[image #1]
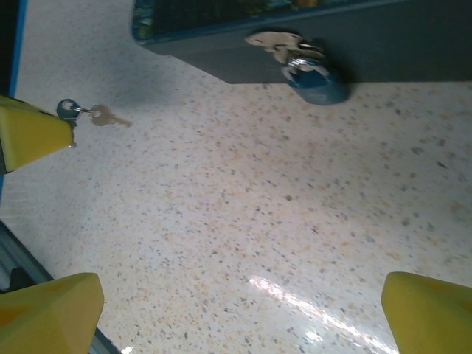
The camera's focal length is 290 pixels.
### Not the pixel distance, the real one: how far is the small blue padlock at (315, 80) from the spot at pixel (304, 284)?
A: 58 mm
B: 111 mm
B

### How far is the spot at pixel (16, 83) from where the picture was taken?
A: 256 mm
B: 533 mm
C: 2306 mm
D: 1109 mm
B

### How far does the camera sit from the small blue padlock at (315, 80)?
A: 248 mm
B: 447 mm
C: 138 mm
C

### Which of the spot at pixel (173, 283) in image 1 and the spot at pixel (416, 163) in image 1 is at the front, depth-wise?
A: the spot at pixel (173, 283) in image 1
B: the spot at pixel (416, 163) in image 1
B

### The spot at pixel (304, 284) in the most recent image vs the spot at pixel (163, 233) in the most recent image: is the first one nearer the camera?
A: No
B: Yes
B

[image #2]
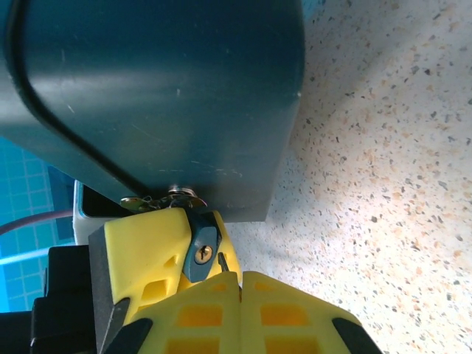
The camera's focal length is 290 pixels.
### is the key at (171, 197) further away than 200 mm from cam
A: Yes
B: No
B

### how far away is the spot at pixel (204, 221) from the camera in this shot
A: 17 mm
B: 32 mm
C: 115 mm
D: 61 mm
C

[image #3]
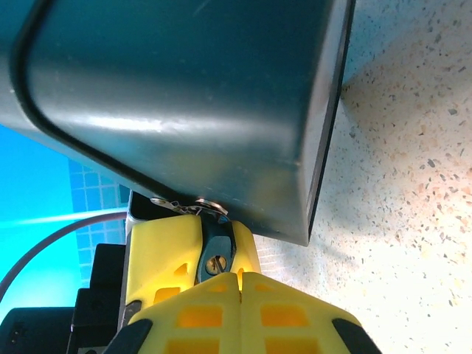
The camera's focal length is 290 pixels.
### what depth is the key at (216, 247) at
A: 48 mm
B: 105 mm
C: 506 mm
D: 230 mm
B

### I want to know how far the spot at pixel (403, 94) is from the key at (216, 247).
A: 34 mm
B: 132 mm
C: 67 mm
B

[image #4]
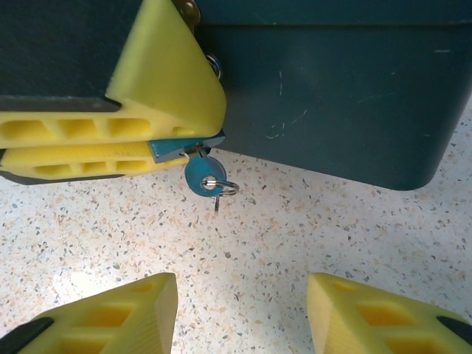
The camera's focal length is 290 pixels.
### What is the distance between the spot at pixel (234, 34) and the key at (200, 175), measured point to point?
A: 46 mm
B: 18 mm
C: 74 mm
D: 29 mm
A

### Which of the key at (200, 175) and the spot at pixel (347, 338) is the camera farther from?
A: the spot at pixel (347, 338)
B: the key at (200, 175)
B

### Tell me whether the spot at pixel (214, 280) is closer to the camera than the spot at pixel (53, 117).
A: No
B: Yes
A

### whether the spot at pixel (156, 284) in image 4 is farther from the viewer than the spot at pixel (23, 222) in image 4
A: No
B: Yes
A

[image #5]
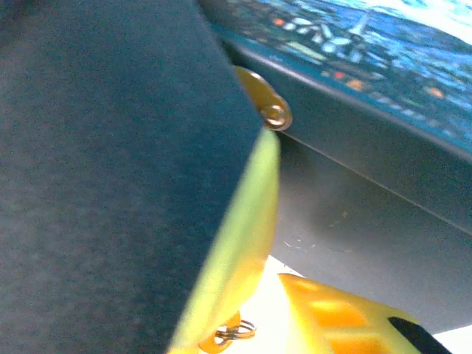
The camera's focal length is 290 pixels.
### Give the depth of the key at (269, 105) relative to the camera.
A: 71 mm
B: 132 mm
A

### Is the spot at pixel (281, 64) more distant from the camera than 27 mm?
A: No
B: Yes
B

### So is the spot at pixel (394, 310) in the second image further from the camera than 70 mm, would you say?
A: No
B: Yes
B

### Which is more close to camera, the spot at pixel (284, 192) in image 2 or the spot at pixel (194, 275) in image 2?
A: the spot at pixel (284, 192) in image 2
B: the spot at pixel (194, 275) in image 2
B

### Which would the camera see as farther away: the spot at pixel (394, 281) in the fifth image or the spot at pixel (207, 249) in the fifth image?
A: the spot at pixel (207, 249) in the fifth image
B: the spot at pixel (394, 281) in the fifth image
B

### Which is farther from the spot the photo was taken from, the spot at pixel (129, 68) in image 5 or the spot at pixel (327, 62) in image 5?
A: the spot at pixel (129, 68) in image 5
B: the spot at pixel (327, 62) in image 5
B

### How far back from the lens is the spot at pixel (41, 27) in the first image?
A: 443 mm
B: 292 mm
A

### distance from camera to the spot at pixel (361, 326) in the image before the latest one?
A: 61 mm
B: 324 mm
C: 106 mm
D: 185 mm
A

